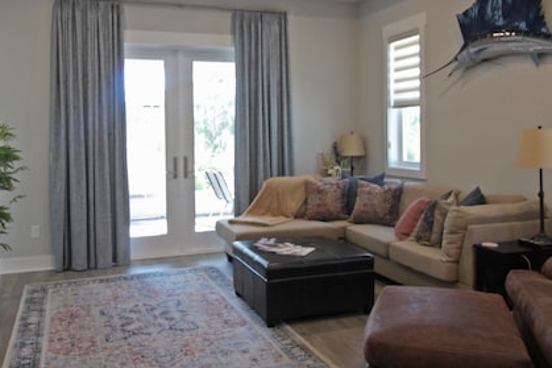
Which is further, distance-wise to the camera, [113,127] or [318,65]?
[318,65]

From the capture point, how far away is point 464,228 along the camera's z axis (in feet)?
12.2

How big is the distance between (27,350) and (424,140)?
384 cm

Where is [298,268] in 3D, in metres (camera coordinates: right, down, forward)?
(0.15, 0.57, 3.66)

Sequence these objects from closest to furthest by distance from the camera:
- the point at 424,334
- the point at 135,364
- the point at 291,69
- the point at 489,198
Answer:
the point at 424,334 → the point at 135,364 → the point at 489,198 → the point at 291,69

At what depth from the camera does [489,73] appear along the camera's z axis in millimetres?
4428

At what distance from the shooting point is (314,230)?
16.2ft

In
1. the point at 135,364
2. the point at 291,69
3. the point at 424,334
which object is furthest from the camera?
the point at 291,69

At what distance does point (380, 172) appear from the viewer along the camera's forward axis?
5.96m

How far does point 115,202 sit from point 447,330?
3.77 metres

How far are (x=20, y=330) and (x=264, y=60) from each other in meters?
3.62

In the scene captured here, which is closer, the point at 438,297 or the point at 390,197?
the point at 438,297

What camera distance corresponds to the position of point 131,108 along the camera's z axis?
551 cm

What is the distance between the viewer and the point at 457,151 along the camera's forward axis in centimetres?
483

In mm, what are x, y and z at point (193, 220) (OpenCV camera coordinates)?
(-917, 403, 5904)

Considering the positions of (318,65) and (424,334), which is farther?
(318,65)

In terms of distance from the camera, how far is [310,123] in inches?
246

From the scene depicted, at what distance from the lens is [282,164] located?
19.8ft

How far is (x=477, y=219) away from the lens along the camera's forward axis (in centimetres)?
373

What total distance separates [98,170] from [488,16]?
376 centimetres

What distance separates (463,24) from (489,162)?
1.20m

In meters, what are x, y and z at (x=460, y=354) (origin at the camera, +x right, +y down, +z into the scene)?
(0.77, 0.71, 2.30)

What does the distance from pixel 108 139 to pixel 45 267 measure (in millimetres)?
1388
